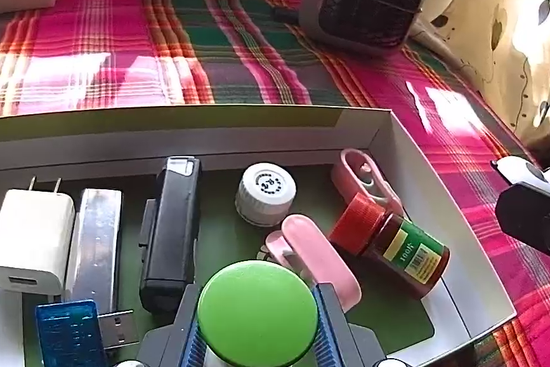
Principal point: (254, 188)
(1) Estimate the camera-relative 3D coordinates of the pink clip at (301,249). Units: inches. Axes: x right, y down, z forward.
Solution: (0.7, 0.9, 6.4)
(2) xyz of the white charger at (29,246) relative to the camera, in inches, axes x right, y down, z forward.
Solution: (-3.5, 0.8, 5.2)
